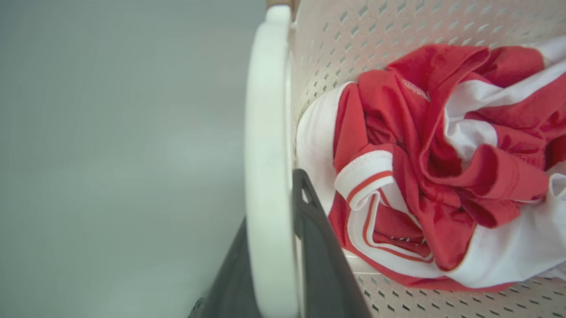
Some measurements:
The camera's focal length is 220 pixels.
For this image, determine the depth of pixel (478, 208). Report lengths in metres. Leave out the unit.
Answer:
0.134
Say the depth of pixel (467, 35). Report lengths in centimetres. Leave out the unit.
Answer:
15.6
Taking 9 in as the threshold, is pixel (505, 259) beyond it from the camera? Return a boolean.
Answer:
false
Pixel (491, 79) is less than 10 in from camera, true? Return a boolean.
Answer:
true
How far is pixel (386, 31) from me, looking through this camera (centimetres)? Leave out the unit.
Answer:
14.5
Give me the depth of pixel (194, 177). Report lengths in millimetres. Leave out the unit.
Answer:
317
